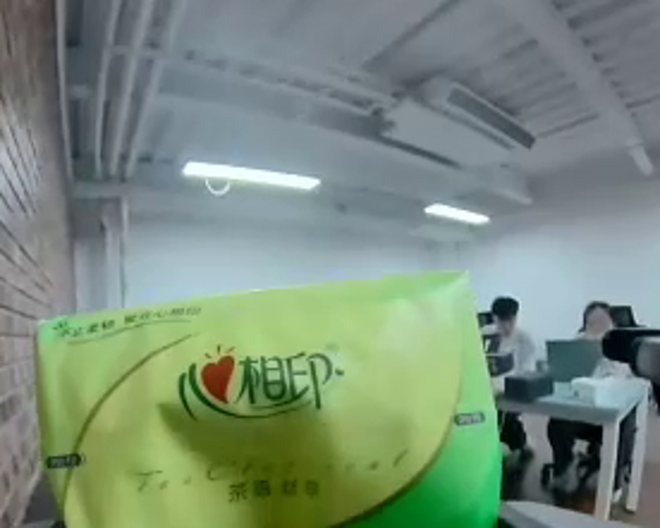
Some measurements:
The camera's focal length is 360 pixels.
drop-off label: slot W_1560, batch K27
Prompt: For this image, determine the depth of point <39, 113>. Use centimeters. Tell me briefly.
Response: In camera coordinates, point <39, 113> has a depth of 101 cm.

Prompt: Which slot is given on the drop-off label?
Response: The drop-off label gives slot W_1560.

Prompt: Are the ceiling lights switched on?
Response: Yes, the ceiling lights are on.

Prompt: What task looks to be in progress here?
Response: It looks like a green pack with a red heart logo is being picked up or moved in an office.

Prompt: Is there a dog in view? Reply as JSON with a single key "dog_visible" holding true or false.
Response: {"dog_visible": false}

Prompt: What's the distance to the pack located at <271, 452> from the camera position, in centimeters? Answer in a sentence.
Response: The pack located at <271, 452> has a depth from the camera of 8 cm.

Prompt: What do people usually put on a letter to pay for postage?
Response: A stamp

